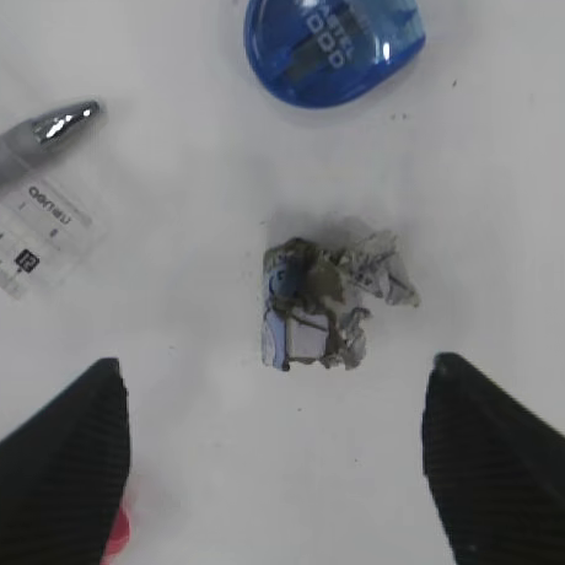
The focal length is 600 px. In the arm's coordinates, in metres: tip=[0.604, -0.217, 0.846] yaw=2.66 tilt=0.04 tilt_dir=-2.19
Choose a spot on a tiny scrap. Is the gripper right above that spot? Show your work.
Tiny scrap: at (316, 285)
Going straight down, the gripper lands at: (269, 299)
Offset right in the picture ≈ 0.013 m
Offset up in the picture ≈ 0.001 m
Picture right, in the arm's axes = (cos(yaw), sin(yaw)) = (cos(2.66), sin(2.66)) = (-0.886, 0.463)
Picture up, in the arm's axes = (-sin(yaw), cos(yaw)) = (-0.463, -0.886)
Move = offset right · picture right + offset up · picture up = 0.013 · (-0.886, 0.463) + 0.001 · (-0.463, -0.886) = (-0.012, 0.005) m
Target = tip + move = (0.604, -0.217) + (-0.012, 0.005) = (0.592, -0.212) m
Distance to move = √((-0.012)² + 0.005²) = 0.013 m
Lined up (within 0.02 m)? 0.013 < 0.02, so yes
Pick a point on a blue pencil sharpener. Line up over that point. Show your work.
Blue pencil sharpener: at (327, 36)
Going straight down, the gripper lands at: (269, 299)
Offset right in the picture ≈ 0.014 m
Offset up in the picture ≈ 0.062 m
Picture right, in the arm's axes = (cos(yaw), sin(yaw)) = (cos(2.66), sin(2.66)) = (-0.886, 0.463)
Picture up, in the arm's axes = (-sin(yaw), cos(yaw)) = (-0.463, -0.886)
Move = offset right · picture right + offset up · picture up = 0.014 · (-0.886, 0.463) + 0.062 · (-0.463, -0.886) = (-0.041, -0.048) m
Target = tip + move = (0.604, -0.217) + (-0.041, -0.048) = (0.563, -0.265) m
Distance to move = √((-0.041)² + (-0.048)²) = 0.063 m
Lined up before the move (within 0.02 m)? 0.063 ≥ 0.02, so no
